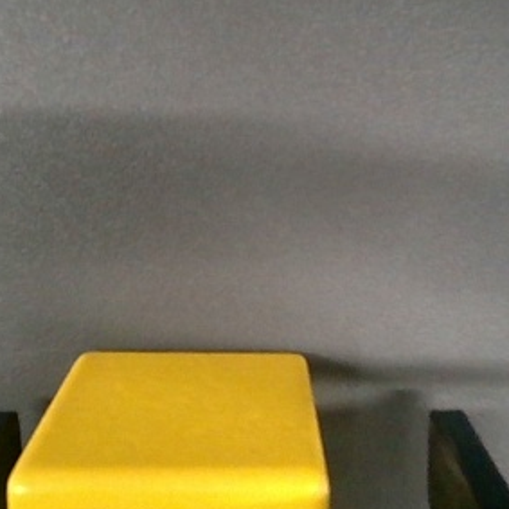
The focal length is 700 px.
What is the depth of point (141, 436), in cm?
11.1
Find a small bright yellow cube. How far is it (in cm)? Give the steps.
Position in the image: (169, 482)
Edge pixels: (9, 485), (326, 485)
Span in the image = 326 − 9 = 317 px
Physical span ≈ 4.6 cm
Distance from the camera = focal length × physical span / span in the image = 700 × 4.6 / 317 = 10.2 cm
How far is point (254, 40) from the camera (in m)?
0.14
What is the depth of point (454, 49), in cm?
14.3
